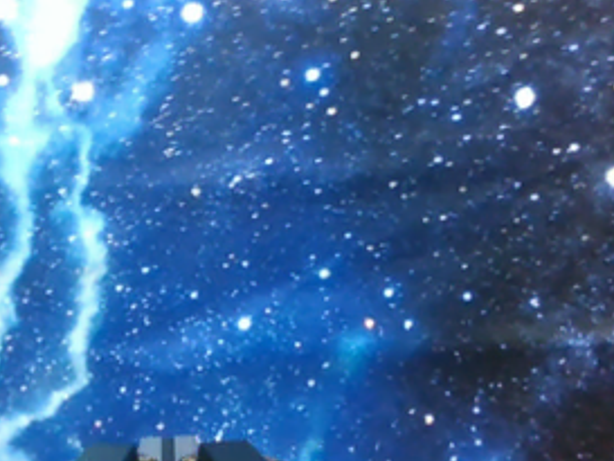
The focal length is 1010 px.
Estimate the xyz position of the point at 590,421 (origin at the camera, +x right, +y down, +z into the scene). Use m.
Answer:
(0.116, 0.077, 0.482)

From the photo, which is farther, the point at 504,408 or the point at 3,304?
the point at 504,408

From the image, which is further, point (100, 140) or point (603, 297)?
point (603, 297)

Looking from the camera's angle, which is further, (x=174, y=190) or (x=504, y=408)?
(x=504, y=408)

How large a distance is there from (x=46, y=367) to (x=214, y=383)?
6.7cm

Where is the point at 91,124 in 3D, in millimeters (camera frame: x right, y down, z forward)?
(-80, -41, 430)

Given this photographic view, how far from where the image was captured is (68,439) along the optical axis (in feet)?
1.460

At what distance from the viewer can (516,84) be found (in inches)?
17.75

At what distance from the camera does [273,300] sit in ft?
1.483

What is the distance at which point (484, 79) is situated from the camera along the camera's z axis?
449 mm

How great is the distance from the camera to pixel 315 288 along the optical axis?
1.489 ft

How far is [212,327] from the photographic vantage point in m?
0.450

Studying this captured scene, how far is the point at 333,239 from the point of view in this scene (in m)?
0.451

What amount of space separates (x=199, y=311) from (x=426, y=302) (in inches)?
3.55

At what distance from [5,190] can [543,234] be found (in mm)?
212

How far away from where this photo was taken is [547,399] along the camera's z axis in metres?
0.477

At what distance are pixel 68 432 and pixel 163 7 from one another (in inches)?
6.68

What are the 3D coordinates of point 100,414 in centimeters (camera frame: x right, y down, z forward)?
(-7.8, 7.2, 44.6)

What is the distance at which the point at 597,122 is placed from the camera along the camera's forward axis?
1.507ft

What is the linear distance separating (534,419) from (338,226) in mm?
114
